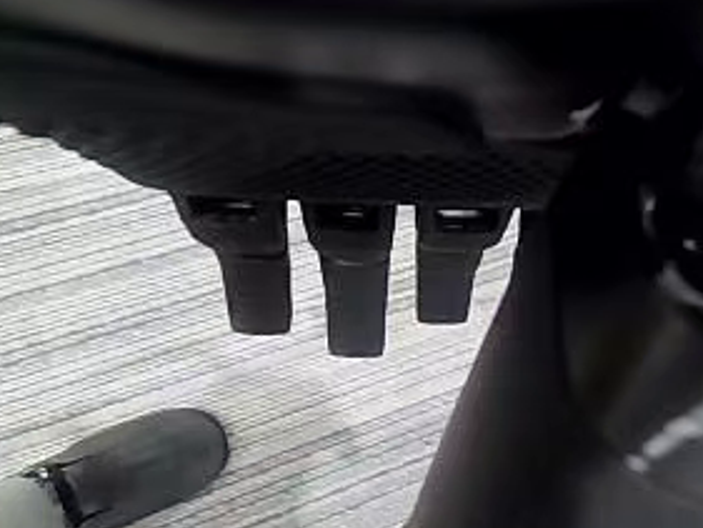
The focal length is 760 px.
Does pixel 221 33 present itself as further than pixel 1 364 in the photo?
No

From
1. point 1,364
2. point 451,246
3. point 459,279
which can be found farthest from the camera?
point 1,364

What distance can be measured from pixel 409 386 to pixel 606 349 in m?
0.60

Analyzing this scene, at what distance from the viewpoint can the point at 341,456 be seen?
0.63m

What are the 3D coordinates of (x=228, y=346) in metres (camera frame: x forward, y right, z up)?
(0.637, -0.100, -0.069)

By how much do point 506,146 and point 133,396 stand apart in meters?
0.59

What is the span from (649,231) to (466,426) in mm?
27

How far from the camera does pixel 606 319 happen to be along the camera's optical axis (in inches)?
2.35

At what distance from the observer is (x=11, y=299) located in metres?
0.62

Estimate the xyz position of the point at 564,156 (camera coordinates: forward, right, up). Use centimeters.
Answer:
(7.0, 2.0, 1.0)

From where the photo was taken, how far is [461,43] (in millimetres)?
55

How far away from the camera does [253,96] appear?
0.202ft

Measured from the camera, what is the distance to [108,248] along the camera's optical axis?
0.64 m

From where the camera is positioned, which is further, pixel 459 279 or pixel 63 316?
pixel 63 316

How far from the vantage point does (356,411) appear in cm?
63.9

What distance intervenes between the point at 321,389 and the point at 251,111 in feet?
1.93

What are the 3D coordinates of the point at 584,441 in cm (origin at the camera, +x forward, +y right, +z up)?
(5.9, 1.9, -1.4)

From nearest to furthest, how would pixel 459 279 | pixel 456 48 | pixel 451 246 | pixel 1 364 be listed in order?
pixel 456 48, pixel 451 246, pixel 459 279, pixel 1 364

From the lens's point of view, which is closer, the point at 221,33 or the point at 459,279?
the point at 221,33

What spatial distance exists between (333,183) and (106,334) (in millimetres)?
577

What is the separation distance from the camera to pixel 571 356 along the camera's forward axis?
0.200ft

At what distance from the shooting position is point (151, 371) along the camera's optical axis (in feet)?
2.04
